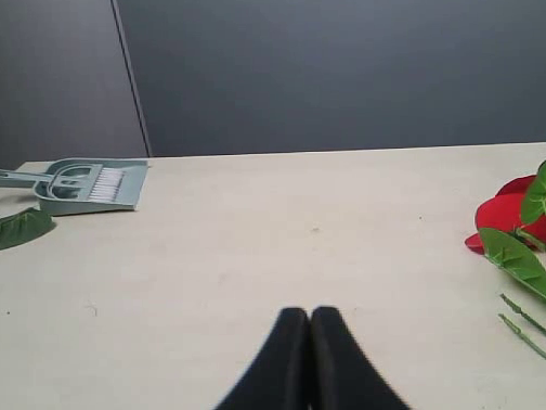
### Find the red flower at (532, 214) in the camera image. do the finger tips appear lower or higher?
The finger tips are lower in the camera image.

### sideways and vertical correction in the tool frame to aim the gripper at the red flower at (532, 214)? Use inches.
The gripper should go 7.4 inches to the right and 3.5 inches down.

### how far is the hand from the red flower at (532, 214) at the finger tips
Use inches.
I'd put it at 14.7 inches.

